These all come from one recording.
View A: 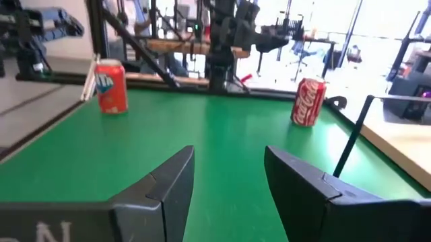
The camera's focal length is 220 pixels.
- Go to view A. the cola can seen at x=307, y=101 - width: 6 centimetres.
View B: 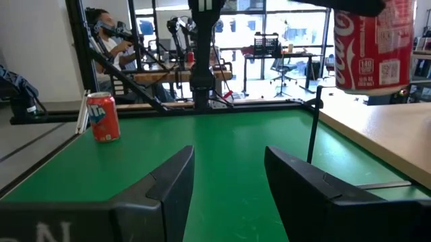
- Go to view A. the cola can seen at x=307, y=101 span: 12 centimetres.
